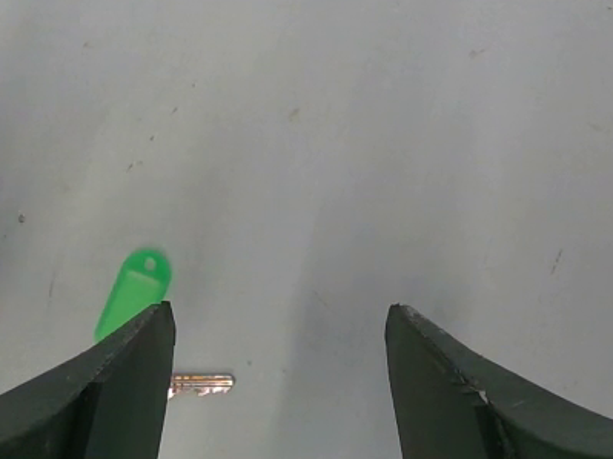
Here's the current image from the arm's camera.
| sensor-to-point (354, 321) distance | 23.5 cm |
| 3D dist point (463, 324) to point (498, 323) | 1.3 cm |
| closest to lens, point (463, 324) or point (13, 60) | Point (463, 324) |
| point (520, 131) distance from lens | 24.0 cm |
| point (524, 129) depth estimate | 23.9 cm |
